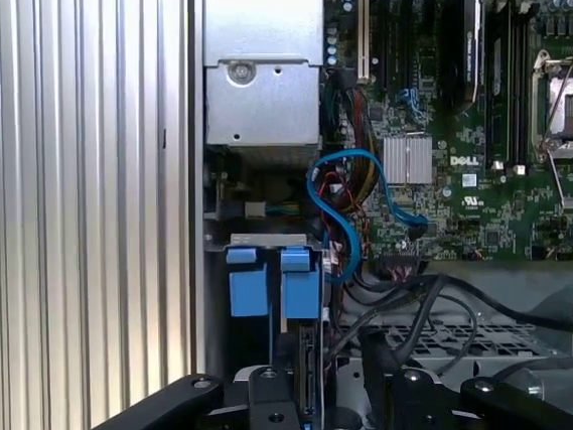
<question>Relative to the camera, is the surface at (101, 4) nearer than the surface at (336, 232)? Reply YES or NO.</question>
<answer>NO</answer>
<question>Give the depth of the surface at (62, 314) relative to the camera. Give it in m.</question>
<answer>0.382</answer>
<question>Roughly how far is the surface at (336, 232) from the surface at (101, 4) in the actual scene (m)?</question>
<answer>0.310</answer>
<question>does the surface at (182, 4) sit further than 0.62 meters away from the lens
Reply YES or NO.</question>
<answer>NO</answer>
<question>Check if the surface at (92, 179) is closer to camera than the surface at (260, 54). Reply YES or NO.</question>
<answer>NO</answer>
